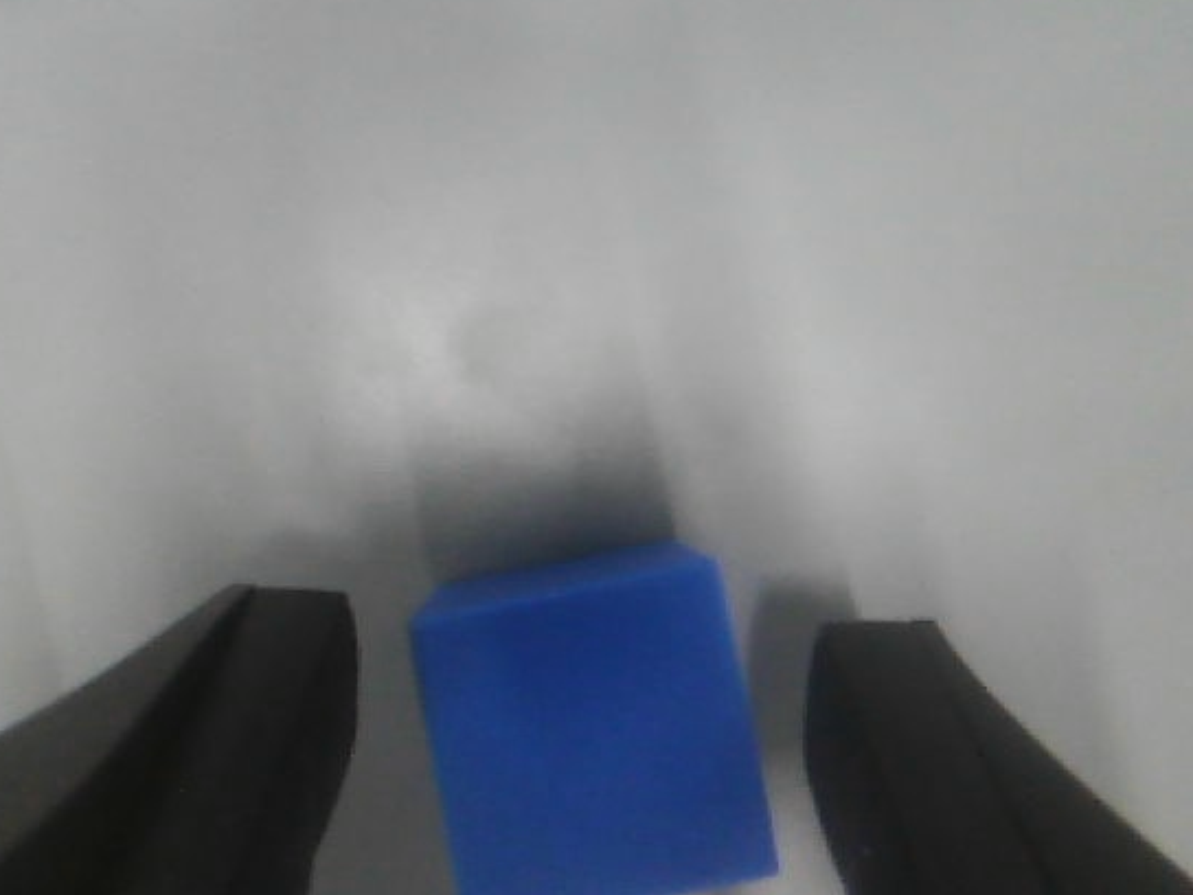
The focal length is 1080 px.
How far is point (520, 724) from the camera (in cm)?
11.9
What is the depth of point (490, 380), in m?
0.160
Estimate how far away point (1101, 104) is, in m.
0.166
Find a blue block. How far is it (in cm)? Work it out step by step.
Location: (597, 771)
Edges: (438, 768), (745, 706)
Span in pixels = √((745 - 438)² + (768 - 706)²) = 313 px
Physical span ≈ 3.5 cm
Depth = focal length · physical span / span in pixels = 1080 · 3.5 / 313 = 12.1 cm
